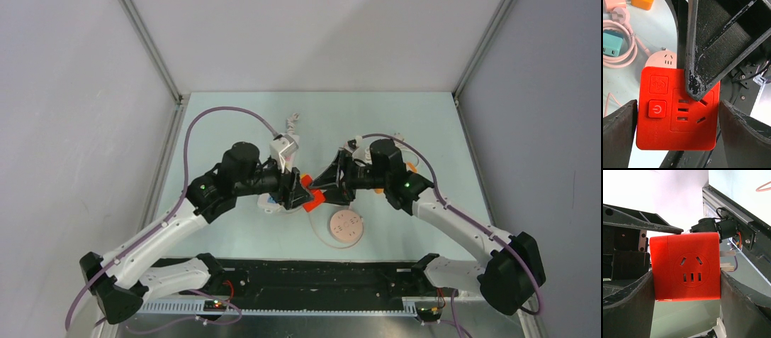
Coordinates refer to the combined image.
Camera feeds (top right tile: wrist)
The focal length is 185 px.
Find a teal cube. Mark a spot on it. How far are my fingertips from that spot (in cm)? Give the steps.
Where the fingertips would meet: pixel (678, 103), depth ≈ 14.9 cm
Teal cube: pixel (610, 45), depth ≈ 36.0 cm
Ahead = object depth − fingertip depth = 36.0 − 14.9 = 21.1 cm
Right of the fingertips ≈ -13.5 cm
Down from the fingertips ≈ -8.6 cm
Distance = √(ahead² + right² + down²) = √(21.1² + (-13.5)² + (-8.6)²) = 26.5 cm
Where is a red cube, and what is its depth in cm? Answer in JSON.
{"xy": [669, 135], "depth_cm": 13.0}
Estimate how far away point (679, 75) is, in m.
0.132
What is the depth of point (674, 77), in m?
0.131
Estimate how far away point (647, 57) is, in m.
0.420
